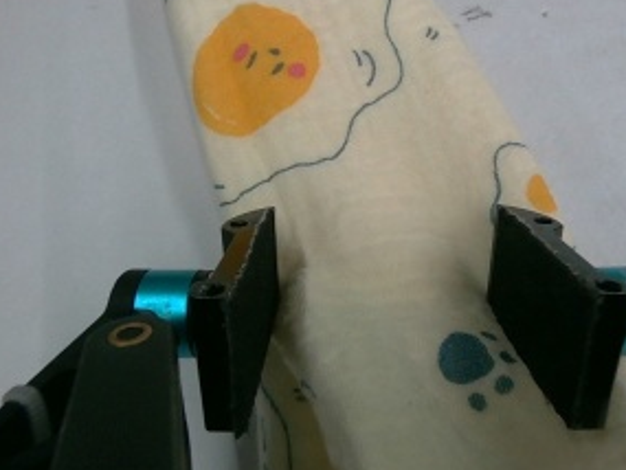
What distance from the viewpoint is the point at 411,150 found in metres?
0.106

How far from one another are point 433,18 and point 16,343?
0.141 metres

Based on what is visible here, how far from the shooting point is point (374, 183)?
0.102 metres

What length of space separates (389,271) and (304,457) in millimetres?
37

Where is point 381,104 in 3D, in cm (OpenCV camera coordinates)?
(1.7, -3.1, 11.3)

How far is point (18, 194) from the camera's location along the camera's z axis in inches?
5.32

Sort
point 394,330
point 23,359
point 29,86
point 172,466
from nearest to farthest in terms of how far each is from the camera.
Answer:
point 172,466, point 394,330, point 23,359, point 29,86

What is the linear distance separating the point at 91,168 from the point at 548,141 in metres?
0.125

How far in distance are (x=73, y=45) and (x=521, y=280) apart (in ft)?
0.511

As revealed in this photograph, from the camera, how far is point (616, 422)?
7.5cm

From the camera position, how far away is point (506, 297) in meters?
0.088

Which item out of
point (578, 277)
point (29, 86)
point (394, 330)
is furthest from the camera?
point (29, 86)

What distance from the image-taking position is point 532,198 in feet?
0.322

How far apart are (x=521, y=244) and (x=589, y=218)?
0.140 feet

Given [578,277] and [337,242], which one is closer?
[578,277]

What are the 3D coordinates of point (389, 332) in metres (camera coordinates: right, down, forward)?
(0.014, 0.018, 0.088)

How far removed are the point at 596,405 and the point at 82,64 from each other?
0.165m

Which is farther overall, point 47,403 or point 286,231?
point 286,231

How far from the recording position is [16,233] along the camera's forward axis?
5.10 inches

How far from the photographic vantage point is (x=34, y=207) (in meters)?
0.133

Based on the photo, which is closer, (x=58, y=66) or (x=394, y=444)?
(x=394, y=444)

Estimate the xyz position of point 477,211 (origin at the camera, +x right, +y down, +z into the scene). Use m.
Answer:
(0.035, -0.005, 0.099)

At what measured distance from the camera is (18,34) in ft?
0.540
